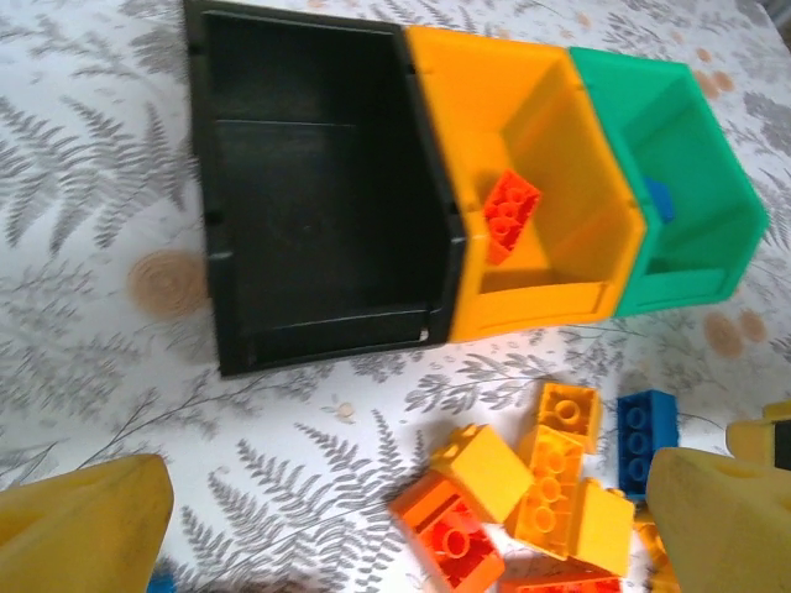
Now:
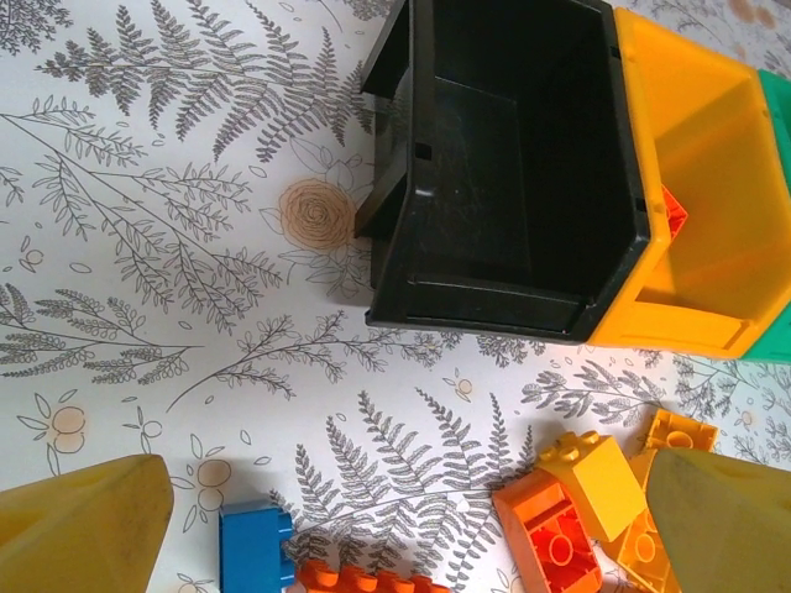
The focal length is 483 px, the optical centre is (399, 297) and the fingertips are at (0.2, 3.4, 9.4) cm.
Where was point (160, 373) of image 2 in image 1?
[29, 475]
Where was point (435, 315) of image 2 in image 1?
[286, 356]
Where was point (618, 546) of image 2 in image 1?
[512, 525]
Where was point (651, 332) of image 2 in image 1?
[510, 317]
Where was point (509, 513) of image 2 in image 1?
[402, 520]
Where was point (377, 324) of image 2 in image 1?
[230, 378]
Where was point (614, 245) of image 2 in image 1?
[440, 250]
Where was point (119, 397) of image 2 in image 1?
out of view
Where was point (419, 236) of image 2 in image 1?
[243, 290]
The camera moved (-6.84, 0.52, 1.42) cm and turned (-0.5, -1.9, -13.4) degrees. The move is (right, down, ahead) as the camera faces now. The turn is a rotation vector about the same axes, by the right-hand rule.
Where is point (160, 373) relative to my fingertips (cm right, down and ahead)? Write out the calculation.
In image 1: (29, 475)
Lens distortion: small
Corrected for the turn = (29, 475) rotated by (0.5, 1.9, 13.4) degrees = (25, 380)
Disparity in x = 25 - 160 = -135 px
Pixels from centre = 25 - 399 = -374 px
Depth = (focal length × move right - pixels from centre × move ahead) / disparity = (483 × (-6.84) - (-374) × 1.42) / (-135) = (-3303.72 - (-531.08)) / (-135) = -2772.64 / (-135) = 20.5 cm
Right of the camera ≈ -10.3 cm
Down from the camera ≈ 3.3 cm
Offset = (right, down, depth) - fingertips = (-10.3, 3.3, 20.5) - (0.2, 3.4, 9.4) = (-10.5, -0.1, 11.1) cm
Between the fingers? no
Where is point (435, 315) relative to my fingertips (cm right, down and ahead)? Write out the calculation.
In image 1: (286, 356)
Lens distortion: small
Corrected for the turn = (286, 356) rotated by (0.5, 1.9, 13.4) degrees = (293, 326)
Disparity in x = 293 - 435 = -142 px
Pixels from centre = 293 - 399 = -106 px
Depth = (focal length × move right - pixels from centre × move ahead) / disparity = (483 × (-6.84) - (-106) × 1.42) / (-142) = (-3303.72 - (-150.52)) / (-142) = -3153.2 / (-142) = 22.2 cm
Right of the camera = (x - centre x) × depth / focal length = (435 - 399) × 22.2 / 483 = 1.7 cm
Down from the camera = (y - centre y) × depth / focal length = (315 - 297) × 22.2 / 483 = 0.8 cm
Offset = (right, down, depth) - fingertips = (1.7, 0.8, 22.2) - (0.2, 3.4, 9.4) = (1.5, -2.6, 12.8) cm
Between the fingers? no
